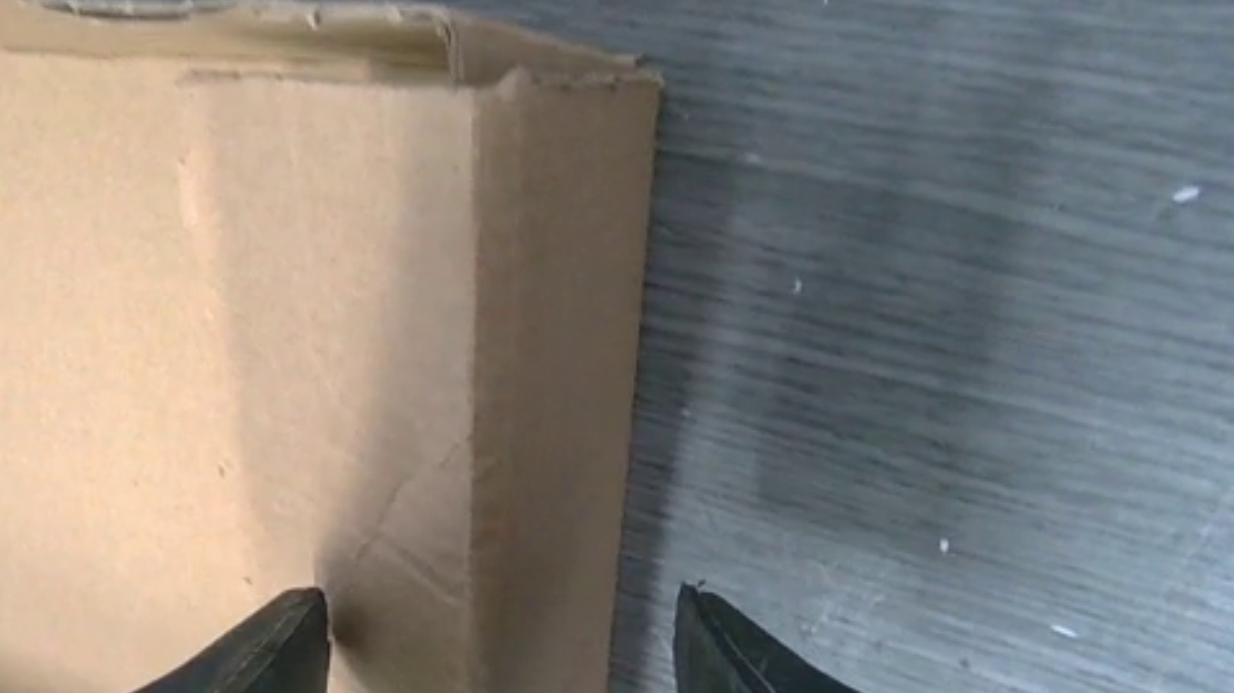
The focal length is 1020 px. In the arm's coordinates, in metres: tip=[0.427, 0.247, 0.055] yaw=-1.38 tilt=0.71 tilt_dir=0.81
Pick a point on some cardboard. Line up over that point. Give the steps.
Cardboard: at (168, 315)
Spot straight below the gripper: (491, 604)
Error right in the picture ~ -0.093 m
Error up in the picture ~ 0.031 m
Picture right, in the arm's axes = (cos(yaw), sin(yaw)) = (cos(-1.38), sin(-1.38)) = (0.190, -0.982)
Picture up, in the arm's axes = (-sin(yaw), cos(yaw)) = (0.982, 0.190)
Move = error right * picture right + error up * picture up = -0.093 * (0.190, -0.982) + 0.031 * (0.982, 0.190) = (0.013, 0.097) m
Goal = tip + move = (0.427, 0.247) + (0.013, 0.097) = (0.440, 0.344) m
Distance to move = sqrt(0.013**2 + 0.097**2) = 0.098 m
Lined up to begin with (within 0.02 m)? 0.098 >= 0.02, so no
